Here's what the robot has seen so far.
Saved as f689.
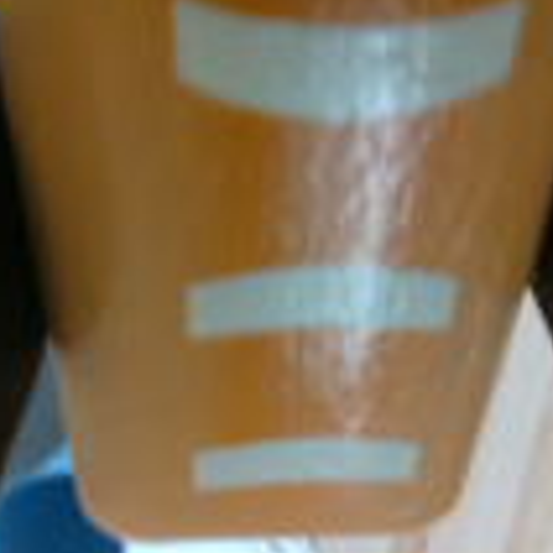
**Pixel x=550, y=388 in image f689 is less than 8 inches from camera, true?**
no

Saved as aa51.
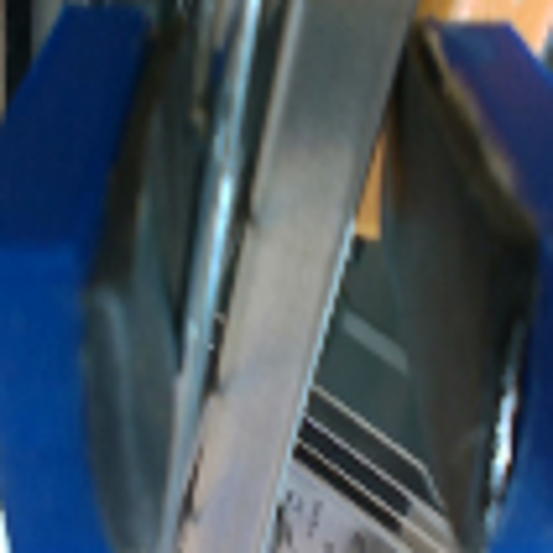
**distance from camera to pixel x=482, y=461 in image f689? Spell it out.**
twenty inches

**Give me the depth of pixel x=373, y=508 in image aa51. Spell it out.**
ten inches

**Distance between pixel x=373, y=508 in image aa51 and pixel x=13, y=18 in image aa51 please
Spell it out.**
eight inches

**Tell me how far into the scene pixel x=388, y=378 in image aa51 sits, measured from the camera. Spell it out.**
eleven inches

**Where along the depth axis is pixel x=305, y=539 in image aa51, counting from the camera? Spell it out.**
eleven inches

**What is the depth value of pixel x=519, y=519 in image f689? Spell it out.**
twenty-one inches

